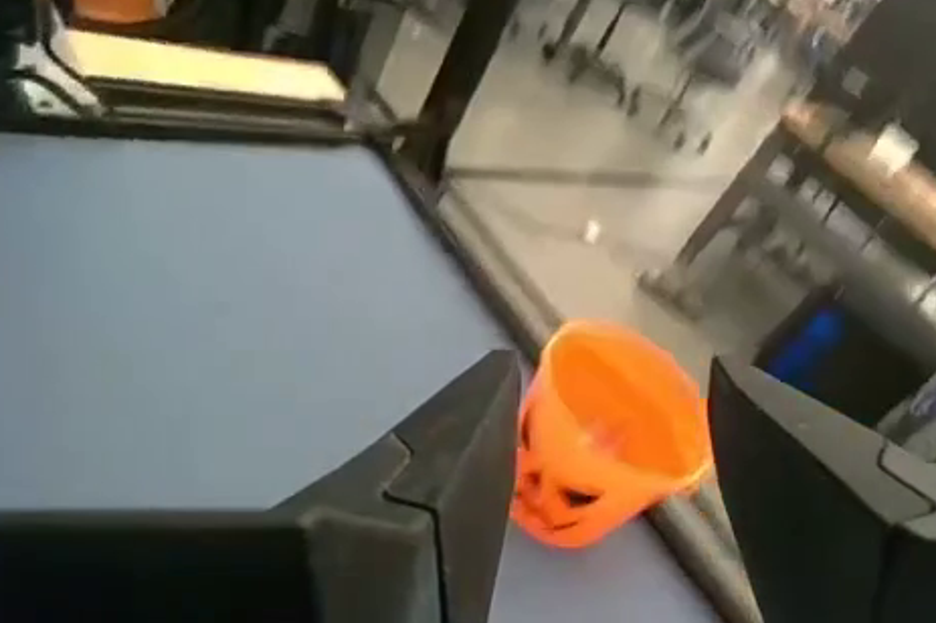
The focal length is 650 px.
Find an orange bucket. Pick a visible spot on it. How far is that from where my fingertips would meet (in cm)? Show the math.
Where the fingertips would meet: pixel (622, 376), depth ~ 10.9 cm
Orange bucket: pixel (597, 373), depth ~ 56.1 cm
Forward = object depth - fingertip depth = 56.1 - 10.9 = 45.2 cm
Right of the fingertips ~ 2.2 cm
Down from the fingertips ~ 7.4 cm
Total distance = sqrt(forward**2 + right**2 + down**2) = sqrt(45.2**2 + 2.2**2 + 7.4**2) = 45.9 cm
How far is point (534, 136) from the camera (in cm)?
333.8
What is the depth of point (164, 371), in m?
0.444
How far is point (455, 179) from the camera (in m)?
2.617
